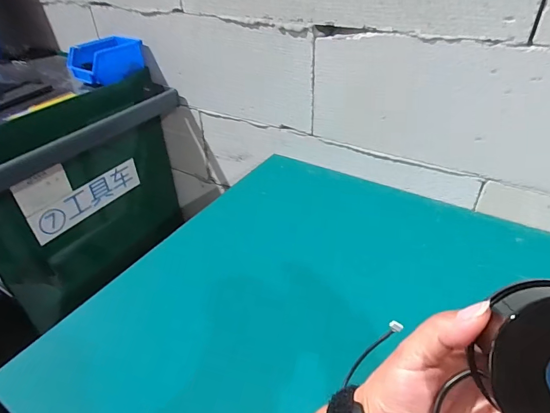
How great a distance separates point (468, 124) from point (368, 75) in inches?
6.59

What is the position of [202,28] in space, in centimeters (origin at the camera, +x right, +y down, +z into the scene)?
(-14.1, -34.6, 74.3)

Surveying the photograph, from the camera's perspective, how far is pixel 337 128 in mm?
691

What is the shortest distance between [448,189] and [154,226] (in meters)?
0.85

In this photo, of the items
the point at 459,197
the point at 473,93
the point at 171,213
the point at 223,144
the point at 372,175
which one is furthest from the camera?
the point at 171,213

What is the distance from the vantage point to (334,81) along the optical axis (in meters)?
0.65

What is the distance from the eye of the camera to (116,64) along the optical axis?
80.1 centimetres

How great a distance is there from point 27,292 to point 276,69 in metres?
1.11

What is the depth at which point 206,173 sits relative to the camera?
0.98 m

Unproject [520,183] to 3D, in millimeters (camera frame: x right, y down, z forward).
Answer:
(368, -34, 580)

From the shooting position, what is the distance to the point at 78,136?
27.54 inches

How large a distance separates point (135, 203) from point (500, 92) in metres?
1.01

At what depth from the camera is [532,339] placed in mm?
170

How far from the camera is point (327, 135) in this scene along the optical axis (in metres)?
0.72

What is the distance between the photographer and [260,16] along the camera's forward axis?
66.4cm

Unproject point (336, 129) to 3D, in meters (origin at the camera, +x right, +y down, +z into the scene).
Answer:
(0.111, -0.139, 0.694)

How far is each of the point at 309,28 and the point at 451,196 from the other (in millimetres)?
368

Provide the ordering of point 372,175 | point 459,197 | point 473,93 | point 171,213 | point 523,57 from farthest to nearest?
point 171,213 → point 372,175 → point 459,197 → point 473,93 → point 523,57

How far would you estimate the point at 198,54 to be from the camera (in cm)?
78.4

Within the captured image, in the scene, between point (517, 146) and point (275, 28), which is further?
point (275, 28)

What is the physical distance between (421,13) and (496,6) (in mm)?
91

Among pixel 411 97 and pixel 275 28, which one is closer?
pixel 411 97

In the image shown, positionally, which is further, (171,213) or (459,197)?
(171,213)
